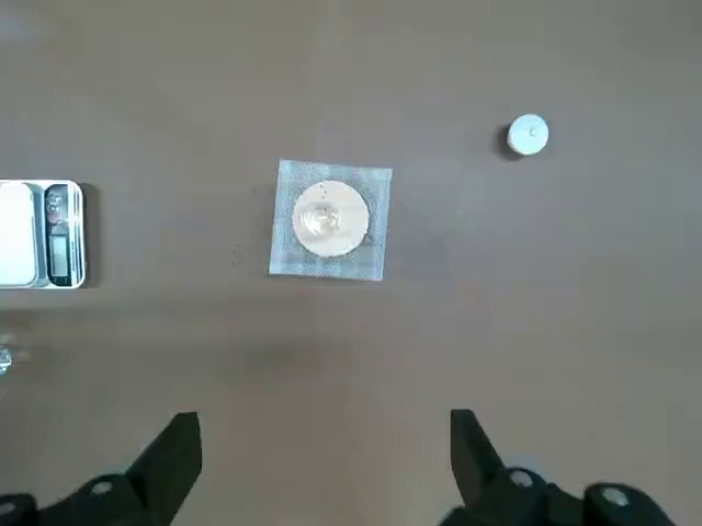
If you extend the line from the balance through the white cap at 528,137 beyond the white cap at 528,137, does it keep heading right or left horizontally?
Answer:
Right
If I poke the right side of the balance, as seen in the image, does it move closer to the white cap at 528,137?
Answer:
No
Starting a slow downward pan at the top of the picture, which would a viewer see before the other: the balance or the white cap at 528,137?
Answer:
The white cap
